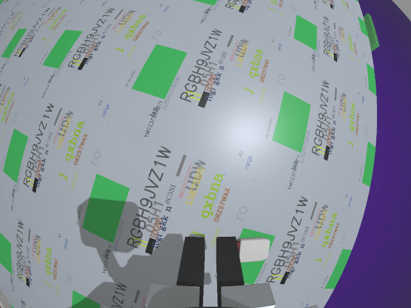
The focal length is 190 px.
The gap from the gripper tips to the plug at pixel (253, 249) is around 61 mm.
